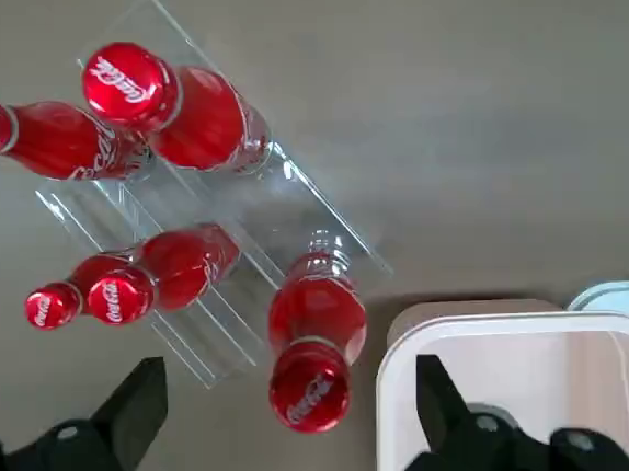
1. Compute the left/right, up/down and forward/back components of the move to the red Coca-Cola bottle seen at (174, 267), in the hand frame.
left 3.1 in; up 0.3 in; forward 4.1 in
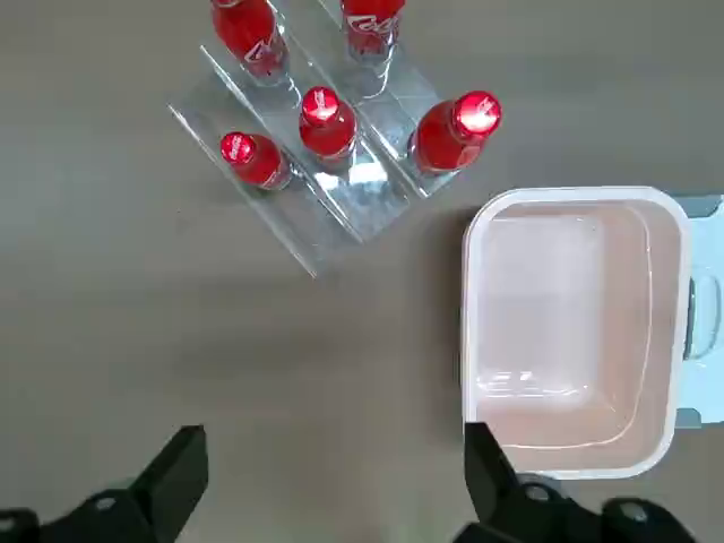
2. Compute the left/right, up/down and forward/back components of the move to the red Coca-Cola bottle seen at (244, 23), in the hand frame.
left 3.5 in; up 9.2 in; forward 8.9 in
